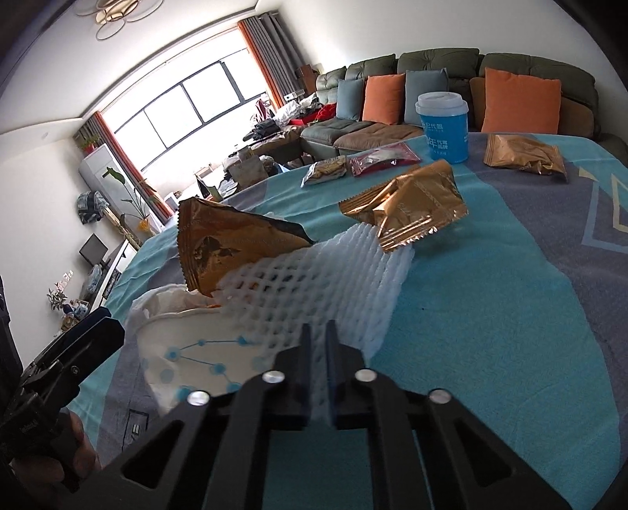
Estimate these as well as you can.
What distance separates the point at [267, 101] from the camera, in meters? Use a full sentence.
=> The point at [267, 101] sits 3.143 m from the camera.
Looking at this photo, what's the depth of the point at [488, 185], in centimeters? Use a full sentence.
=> Along the camera's viewing axis, the point at [488, 185] is 17.2 cm out.
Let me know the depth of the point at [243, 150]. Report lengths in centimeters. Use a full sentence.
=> The distance between the lens and the point at [243, 150] is 164.0 cm.
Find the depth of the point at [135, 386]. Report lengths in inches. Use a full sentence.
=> The distance between the lens and the point at [135, 386] is 6.5 in.
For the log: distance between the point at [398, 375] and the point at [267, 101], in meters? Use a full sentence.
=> Measured in 3D, the distance from the point at [398, 375] to the point at [267, 101] is 4.236 m.
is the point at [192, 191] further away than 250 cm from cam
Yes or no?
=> Yes
